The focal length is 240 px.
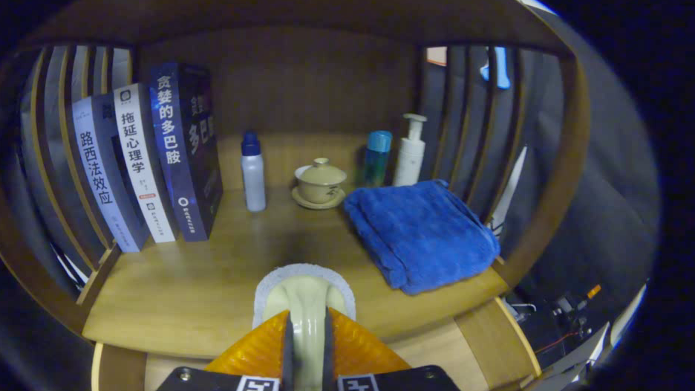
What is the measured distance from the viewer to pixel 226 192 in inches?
16.46

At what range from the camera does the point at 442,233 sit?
10.88 inches

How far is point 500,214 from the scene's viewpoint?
31.6 cm

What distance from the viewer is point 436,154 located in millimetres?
421

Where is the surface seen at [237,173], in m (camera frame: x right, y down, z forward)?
(-0.201, -0.051, 0.416)

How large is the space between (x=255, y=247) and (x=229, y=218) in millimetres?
92

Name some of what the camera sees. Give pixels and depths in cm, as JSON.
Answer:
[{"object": "blue cap", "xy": [252, 146], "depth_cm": 32.3}, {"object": "white pump bottle", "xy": [410, 150], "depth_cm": 41.8}, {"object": "saucer", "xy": [324, 206], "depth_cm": 37.6}, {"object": "wooden worktop", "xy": [186, 293], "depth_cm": 19.8}, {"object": "folded blue towel", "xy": [420, 234], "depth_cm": 26.6}, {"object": "blue-capped bottle", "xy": [376, 157], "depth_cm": 39.8}]

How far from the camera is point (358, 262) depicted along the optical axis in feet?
0.945

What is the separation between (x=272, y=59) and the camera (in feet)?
1.099

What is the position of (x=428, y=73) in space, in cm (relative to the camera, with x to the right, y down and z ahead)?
(16.4, -27.2, 39.9)

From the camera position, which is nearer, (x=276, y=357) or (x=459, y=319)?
(x=276, y=357)

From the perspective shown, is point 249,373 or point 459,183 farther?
point 459,183

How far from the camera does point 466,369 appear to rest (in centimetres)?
24.4

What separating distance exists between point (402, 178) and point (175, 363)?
1.680ft

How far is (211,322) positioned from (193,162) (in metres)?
0.212

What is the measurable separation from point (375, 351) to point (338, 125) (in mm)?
421

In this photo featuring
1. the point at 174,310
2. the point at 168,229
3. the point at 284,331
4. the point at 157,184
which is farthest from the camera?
the point at 168,229

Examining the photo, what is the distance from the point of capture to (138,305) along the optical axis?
0.162 m
